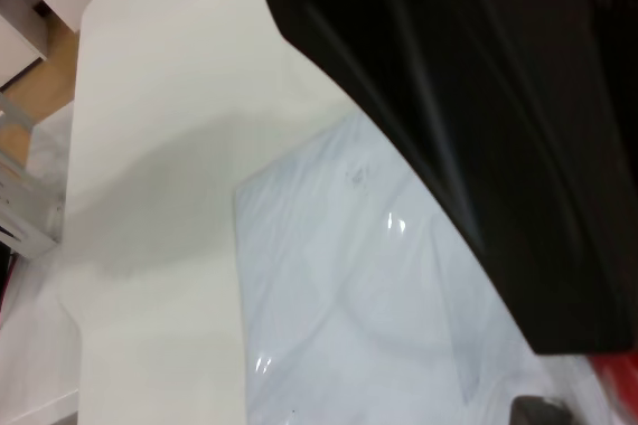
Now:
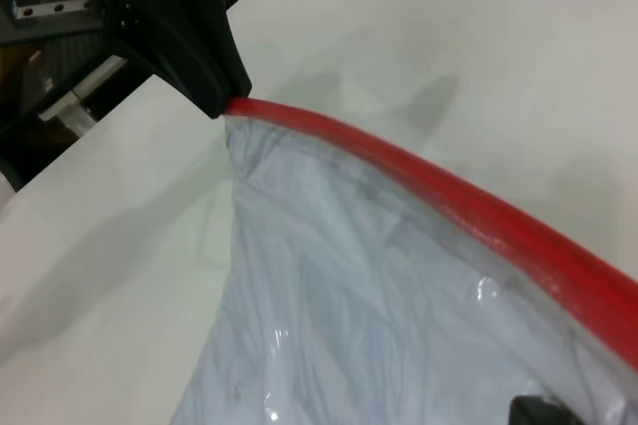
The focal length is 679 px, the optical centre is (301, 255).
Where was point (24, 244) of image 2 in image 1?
[116, 61]
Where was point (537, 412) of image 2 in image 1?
on the gripper
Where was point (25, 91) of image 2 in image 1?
out of view
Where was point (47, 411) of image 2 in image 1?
[141, 292]
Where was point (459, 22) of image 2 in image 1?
out of view
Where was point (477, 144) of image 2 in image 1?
out of view
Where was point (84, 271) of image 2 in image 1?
[194, 116]
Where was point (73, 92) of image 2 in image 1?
out of view
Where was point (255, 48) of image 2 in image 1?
out of view
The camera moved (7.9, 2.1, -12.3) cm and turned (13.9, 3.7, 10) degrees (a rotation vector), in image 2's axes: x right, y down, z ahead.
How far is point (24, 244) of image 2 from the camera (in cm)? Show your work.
Match in image 1: (116, 61)
Lens distortion: small
With the camera's turn undone = (116, 61) rotated by (-13.9, -3.7, -10) degrees = (58, 266)
Parallax in x = 58 − 24 = 34 px
Pixels from centre = 58 − 301 = -243 px
Depth = (focal length × move right − pixels from centre × move ahead) / parallax = (679 × 7.9 − (-243) × (-12.3)) / 34 = (5364.1 − 2988.9) / 34 = 2375.2 / 34 = 69.9 cm
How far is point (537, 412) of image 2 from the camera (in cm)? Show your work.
Match in image 1: it moves with the camera, so can't triangulate
Depth by eye ≈ 11.3 cm
